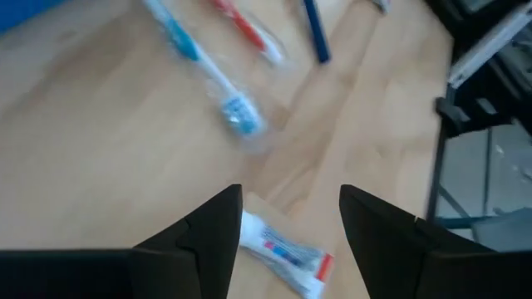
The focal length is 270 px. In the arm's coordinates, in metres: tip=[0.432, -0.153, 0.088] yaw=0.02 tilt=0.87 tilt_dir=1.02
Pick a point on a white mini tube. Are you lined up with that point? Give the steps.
White mini tube: pixel (298, 262)
Spot straight below the gripper: (212, 218)
Error right in the picture ≈ 0.055 m
Error up in the picture ≈ -0.028 m
Picture right, in the arm's axes = (cos(yaw), sin(yaw)) = (cos(0.02), sin(0.02)) = (1.000, 0.020)
Picture up, in the arm's axes = (-sin(yaw), cos(yaw)) = (-0.020, 1.000)
Move = error right * picture right + error up * picture up = 0.055 * (1.000, 0.020) + (-0.028) * (-0.020, 1.000) = (0.056, -0.027) m
New position = tip + move = (0.432, -0.153) + (0.056, -0.027) = (0.488, -0.180) m
Length of the move = sqrt(0.056^2 + (-0.027)^2) = 0.062 m
Lined up (within 0.02 m)? 0.062 >= 0.02, so no
